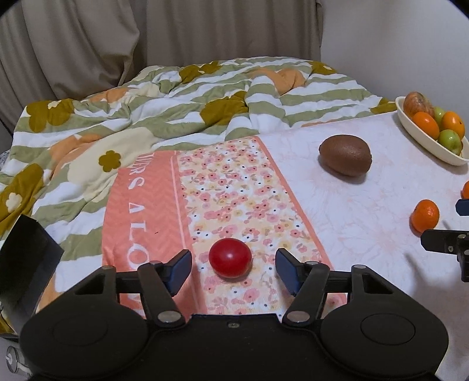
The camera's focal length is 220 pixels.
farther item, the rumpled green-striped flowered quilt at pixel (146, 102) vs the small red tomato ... The rumpled green-striped flowered quilt
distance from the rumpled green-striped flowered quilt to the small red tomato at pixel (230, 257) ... 0.748 meters
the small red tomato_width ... 0.034 meters
